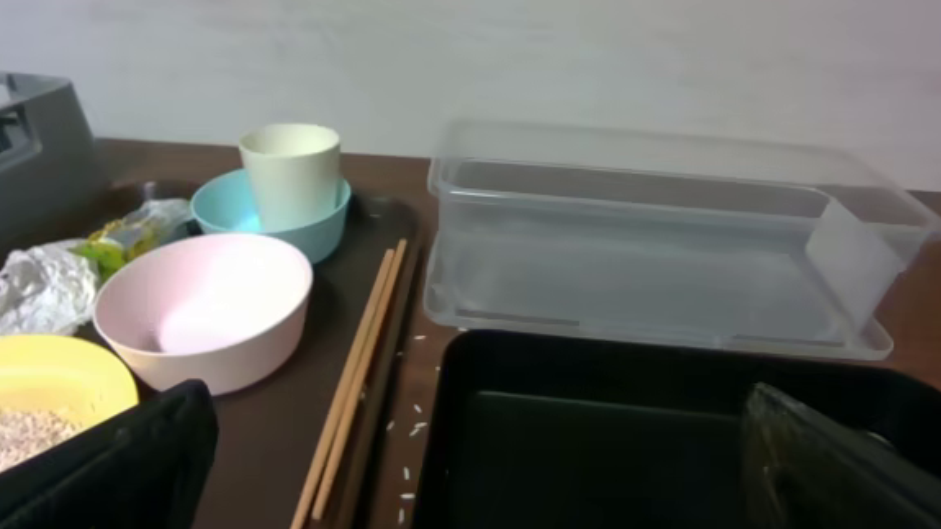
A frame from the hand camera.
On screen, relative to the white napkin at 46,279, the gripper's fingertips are lower.
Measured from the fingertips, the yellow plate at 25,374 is 33 centimetres away.
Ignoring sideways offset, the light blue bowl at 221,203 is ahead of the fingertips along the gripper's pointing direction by 32 centimetres.
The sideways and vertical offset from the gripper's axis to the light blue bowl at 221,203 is 20 centimetres to the left and 8 centimetres down.
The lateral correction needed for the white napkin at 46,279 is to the left.
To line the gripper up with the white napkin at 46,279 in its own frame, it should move 28 centimetres to the left and 10 centimetres down.
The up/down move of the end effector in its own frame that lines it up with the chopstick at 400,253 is 12 centimetres down.
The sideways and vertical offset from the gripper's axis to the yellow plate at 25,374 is 25 centimetres to the left and 12 centimetres down.
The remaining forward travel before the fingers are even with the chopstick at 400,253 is 31 centimetres.
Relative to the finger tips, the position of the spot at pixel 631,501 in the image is lower.
